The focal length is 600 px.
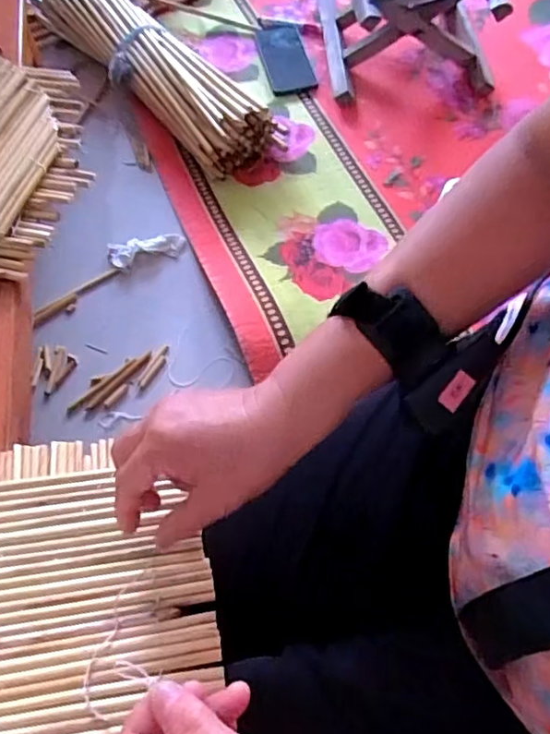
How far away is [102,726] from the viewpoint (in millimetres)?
353

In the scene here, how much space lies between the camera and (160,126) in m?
0.895

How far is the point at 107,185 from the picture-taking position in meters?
0.955

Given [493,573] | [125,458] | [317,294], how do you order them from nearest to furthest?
[493,573], [125,458], [317,294]

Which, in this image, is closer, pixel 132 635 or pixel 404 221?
pixel 132 635

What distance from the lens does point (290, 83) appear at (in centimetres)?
96.8

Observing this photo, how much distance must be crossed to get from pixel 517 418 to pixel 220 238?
564 millimetres

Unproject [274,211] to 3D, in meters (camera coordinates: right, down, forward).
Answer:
(-0.001, -0.224, 0.860)

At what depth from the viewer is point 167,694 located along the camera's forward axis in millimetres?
291

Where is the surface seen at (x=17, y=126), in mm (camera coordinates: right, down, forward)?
(-271, -254, 611)

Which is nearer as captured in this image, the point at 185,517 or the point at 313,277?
the point at 185,517

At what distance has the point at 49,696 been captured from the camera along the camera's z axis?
360 millimetres

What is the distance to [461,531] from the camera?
0.372m

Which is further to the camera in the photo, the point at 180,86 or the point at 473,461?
the point at 180,86

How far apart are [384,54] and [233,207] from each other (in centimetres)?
38.6

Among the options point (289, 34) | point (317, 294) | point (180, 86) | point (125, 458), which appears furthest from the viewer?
point (289, 34)

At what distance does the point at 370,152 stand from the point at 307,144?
0.322 feet

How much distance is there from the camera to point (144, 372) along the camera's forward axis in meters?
0.763

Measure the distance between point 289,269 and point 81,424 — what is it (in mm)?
332

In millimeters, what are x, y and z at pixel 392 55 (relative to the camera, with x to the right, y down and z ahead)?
(192, -508, 970)

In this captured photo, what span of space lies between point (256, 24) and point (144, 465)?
36.57 inches

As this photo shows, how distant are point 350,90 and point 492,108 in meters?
0.223

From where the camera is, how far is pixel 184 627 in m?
0.384
